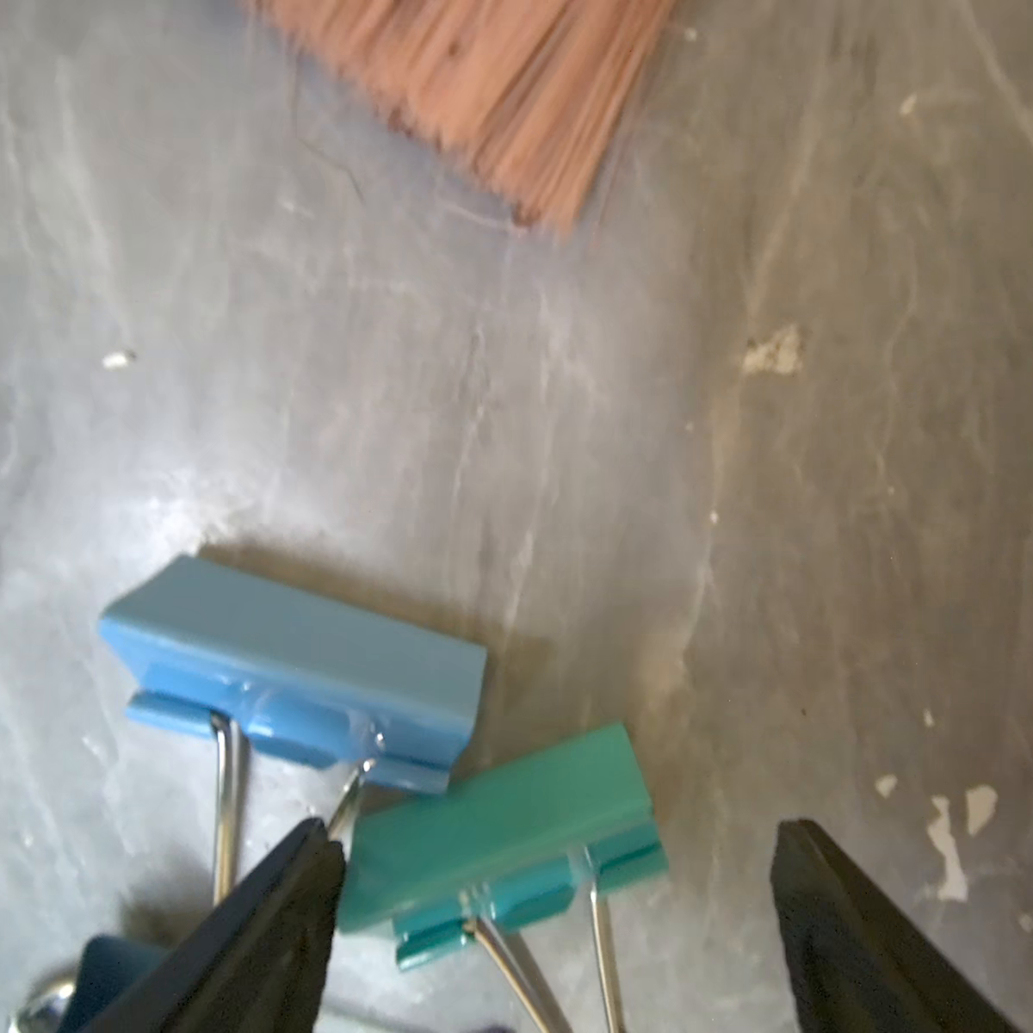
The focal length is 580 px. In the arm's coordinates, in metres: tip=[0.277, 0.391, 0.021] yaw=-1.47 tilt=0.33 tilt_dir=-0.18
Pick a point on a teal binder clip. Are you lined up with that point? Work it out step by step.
Teal binder clip: at (501, 830)
Spot straight below the gripper: (551, 850)
Error right in the picture: about -0.008 m
Error up in the picture: about 0.003 m
Picture right, in the arm's axes = (cos(yaw), sin(yaw)) = (cos(-1.47), sin(-1.47)) = (0.101, -0.995)
Picture up, in the arm's axes = (-sin(yaw), cos(yaw)) = (0.995, 0.101)
Move = error right * picture right + error up * picture up = -0.008 * (0.101, -0.995) + 0.003 * (0.995, 0.101) = (0.002, 0.008) m
Goal = tip + move = (0.277, 0.391) + (0.002, 0.008) = (0.279, 0.399) m
Distance to move = sqrt(0.002^2 + 0.008^2) = 0.008 m
Lined up (within 0.02 m)? 0.008 < 0.02, so yes
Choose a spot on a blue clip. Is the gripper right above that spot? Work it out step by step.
Blue clip: at (296, 664)
Spot straight below the gripper: (551, 850)
Error right in the picture: about -0.037 m
Error up in the picture: about 0.032 m
Picture right, in the arm's axes = (cos(yaw), sin(yaw)) = (cos(-1.47), sin(-1.47)) = (0.101, -0.995)
Picture up, in the arm's axes = (-sin(yaw), cos(yaw)) = (0.995, 0.101)
Move = error right * picture right + error up * picture up = -0.037 * (0.101, -0.995) + 0.032 * (0.995, 0.101) = (0.028, 0.040) m
Goal = tip + move = (0.277, 0.391) + (0.028, 0.040) = (0.305, 0.431) m
Distance to move = sqrt(0.028^2 + 0.040^2) = 0.049 m
Lined up (within 0.02 m)? 0.049 >= 0.02, so no
